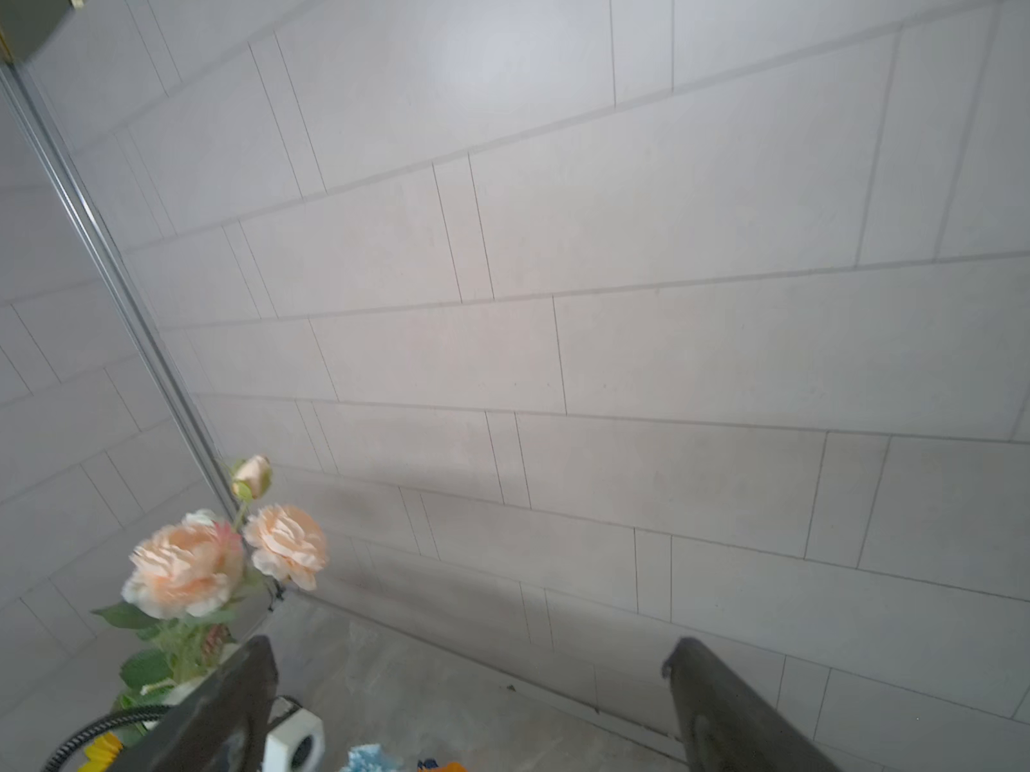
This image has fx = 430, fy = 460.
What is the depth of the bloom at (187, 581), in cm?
31.5
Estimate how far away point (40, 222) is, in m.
0.65
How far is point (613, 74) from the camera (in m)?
0.30
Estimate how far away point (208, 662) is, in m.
0.37
